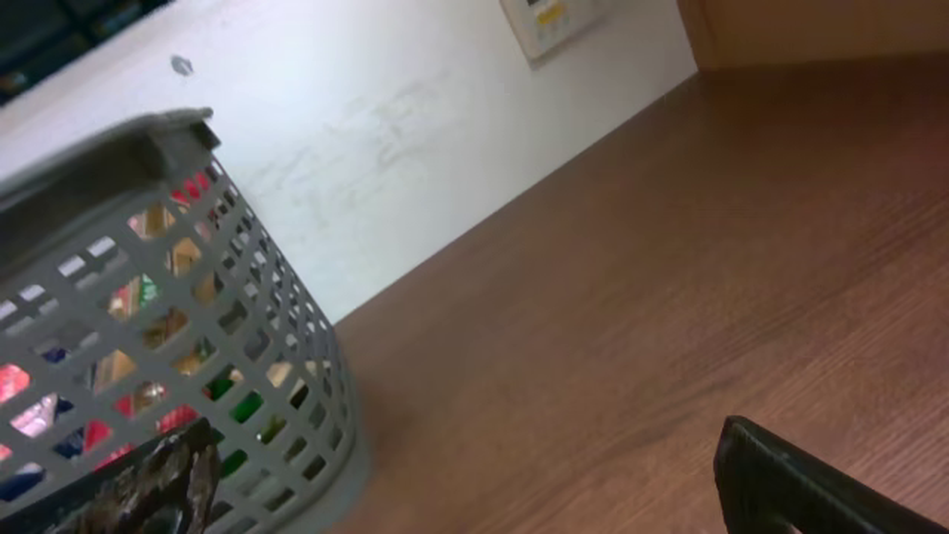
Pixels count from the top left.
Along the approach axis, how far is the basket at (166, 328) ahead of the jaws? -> ~0.149 meters.
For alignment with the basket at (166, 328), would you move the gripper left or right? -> Left.
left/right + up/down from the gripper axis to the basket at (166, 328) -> Left: 0.166 meters / down: 0.068 meters.
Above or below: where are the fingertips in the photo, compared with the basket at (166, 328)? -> Below.
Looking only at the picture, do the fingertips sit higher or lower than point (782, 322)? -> Lower.
